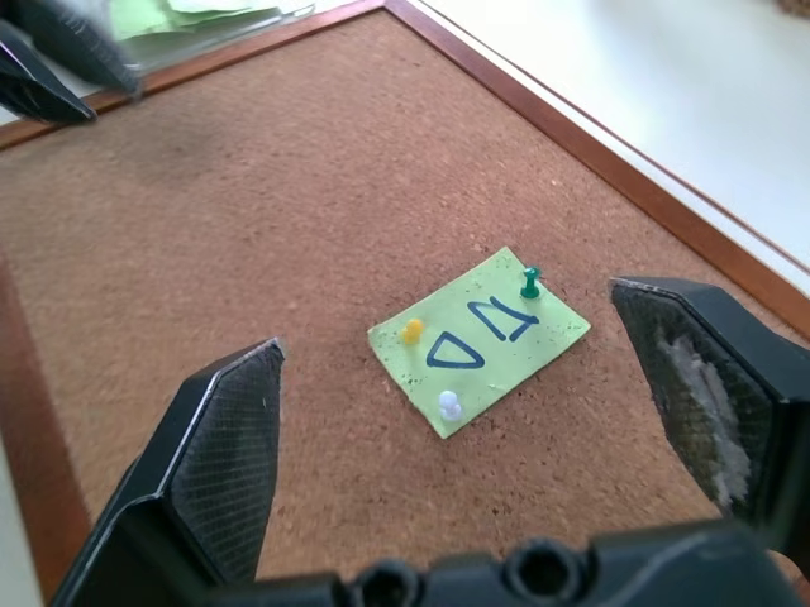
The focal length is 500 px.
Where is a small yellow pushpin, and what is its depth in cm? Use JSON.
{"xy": [411, 331], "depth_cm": 20.5}
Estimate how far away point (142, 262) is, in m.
0.223
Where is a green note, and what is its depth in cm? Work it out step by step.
Pixel: (487, 338)
Opposite edges: (443, 287), (515, 385)
Size in pixels = sqrt((515 - 443)**2 + (385 - 287)**2) = 122 px
Physical size ~ 5.2 cm
Distance from the camera = focal length * physical size / size in pixels = 500 * 5.2 / 122 = 21.3 cm
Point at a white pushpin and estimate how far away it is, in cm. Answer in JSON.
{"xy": [451, 411], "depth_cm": 18.9}
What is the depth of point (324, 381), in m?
0.195
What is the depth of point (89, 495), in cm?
16.9
